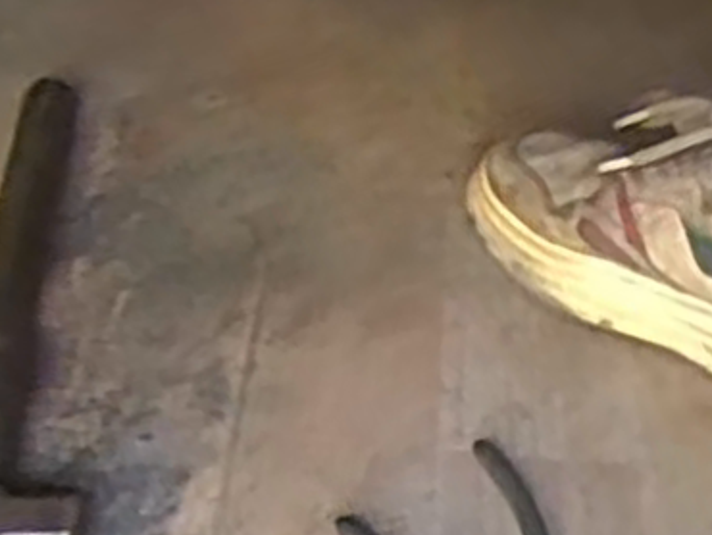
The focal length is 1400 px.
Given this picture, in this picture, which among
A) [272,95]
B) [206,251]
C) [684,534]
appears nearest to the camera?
[684,534]

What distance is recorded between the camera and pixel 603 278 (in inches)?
30.10

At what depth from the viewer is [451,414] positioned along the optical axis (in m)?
0.731

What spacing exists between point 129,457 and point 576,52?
54.7 cm

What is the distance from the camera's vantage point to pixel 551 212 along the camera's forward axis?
0.774 meters

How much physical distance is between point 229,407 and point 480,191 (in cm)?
19.3

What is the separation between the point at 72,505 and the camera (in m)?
0.634

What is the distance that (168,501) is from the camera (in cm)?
68.9

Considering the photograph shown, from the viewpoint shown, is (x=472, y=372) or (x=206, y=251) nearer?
(x=472, y=372)

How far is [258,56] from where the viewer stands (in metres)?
1.005

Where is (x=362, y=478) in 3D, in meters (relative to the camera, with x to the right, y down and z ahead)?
(0.003, 0.105, 0.699)

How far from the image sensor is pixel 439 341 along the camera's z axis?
77.5cm

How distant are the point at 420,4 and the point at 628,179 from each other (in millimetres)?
406

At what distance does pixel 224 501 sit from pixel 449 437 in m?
0.119

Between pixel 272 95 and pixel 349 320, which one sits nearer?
pixel 349 320

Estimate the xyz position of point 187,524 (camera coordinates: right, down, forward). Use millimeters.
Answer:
(-80, 123, 676)

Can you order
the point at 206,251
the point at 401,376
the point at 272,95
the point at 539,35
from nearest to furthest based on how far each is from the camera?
the point at 401,376 → the point at 206,251 → the point at 272,95 → the point at 539,35

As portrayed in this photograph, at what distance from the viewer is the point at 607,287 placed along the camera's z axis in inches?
30.14

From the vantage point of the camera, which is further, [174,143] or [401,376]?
[174,143]

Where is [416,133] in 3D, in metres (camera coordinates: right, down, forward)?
(0.041, -0.089, 0.934)

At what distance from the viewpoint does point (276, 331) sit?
77.9 centimetres

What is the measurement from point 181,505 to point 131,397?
0.280ft

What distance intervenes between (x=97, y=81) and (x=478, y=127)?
0.264 meters
